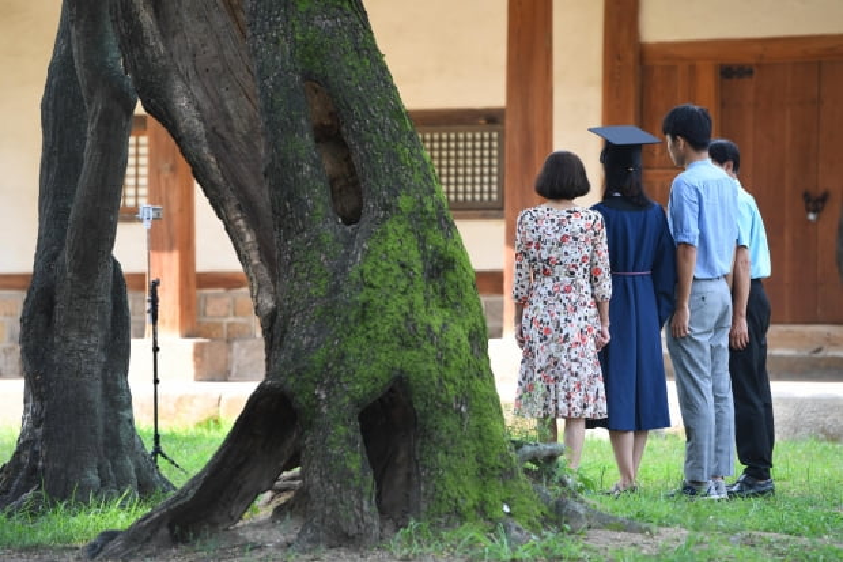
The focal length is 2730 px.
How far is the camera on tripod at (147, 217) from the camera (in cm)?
1627.9
